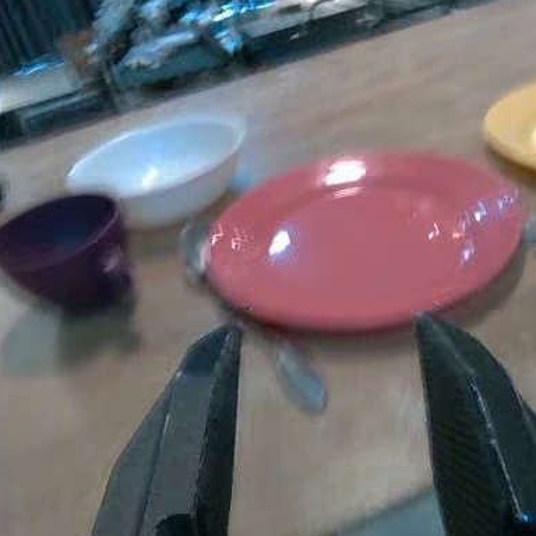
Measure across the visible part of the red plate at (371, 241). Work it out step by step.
Real span: about 20.3 cm
Edges: (211, 241), (518, 241)
Span in pixels = 518 - 211 = 307 px
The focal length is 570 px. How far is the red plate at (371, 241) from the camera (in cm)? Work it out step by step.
Depth = focal length * real span / span in pixels = 570 * 20.3 / 307 = 37.7 cm
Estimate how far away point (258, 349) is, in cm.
32.8
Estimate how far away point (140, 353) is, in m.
0.352
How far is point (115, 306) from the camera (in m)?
0.399
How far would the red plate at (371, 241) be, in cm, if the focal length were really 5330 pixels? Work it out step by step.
Depth = focal length * real span / span in pixels = 5330 * 20.3 / 307 = 352.4 cm
